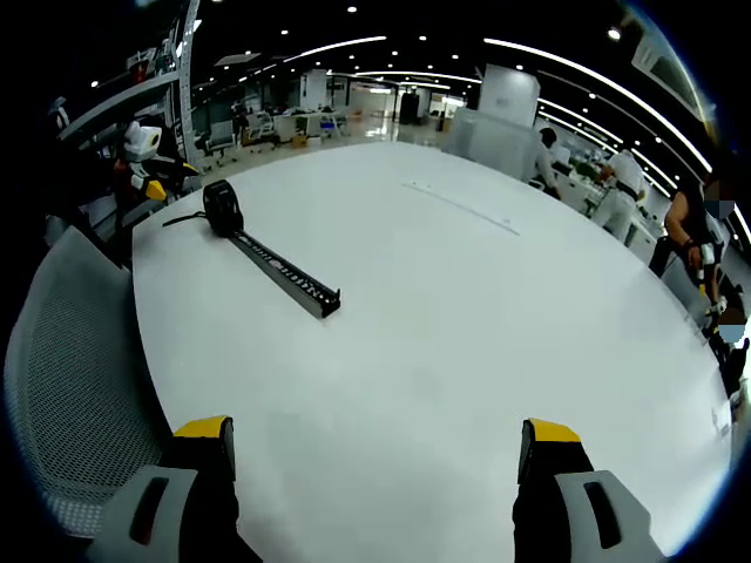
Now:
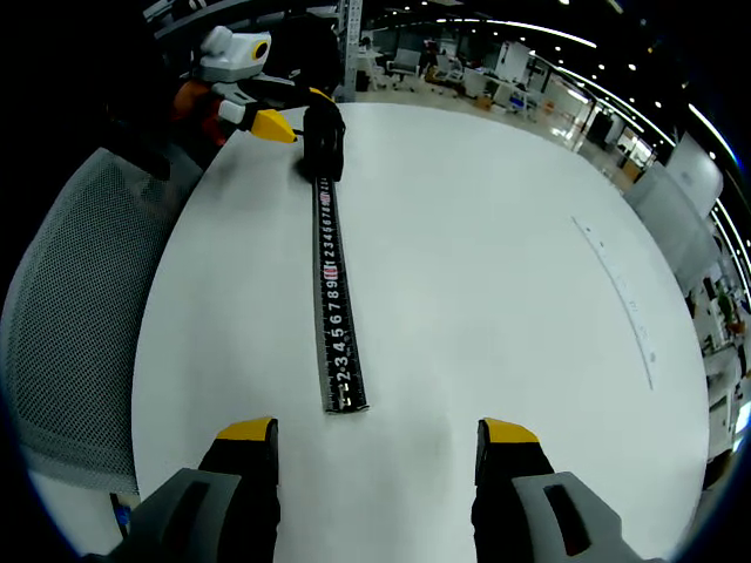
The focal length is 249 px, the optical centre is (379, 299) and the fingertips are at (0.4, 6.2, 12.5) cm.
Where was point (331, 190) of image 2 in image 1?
[244, 236]
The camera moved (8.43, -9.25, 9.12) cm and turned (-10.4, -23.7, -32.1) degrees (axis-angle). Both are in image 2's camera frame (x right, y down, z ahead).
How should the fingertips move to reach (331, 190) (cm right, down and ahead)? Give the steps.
Same point in image 1: (244, 236)
Lens distortion: too large to triangulate
Depth ~ 24.4 cm
Right of the camera ~ -5.1 cm
Down from the camera ~ -11.7 cm
From the fingertips = (right, down, depth) - fingertips = (-5.1, -11.7, 24.4) - (0.4, 6.2, 12.5) = (-5.5, -17.9, 11.9) cm
Between the fingers? no
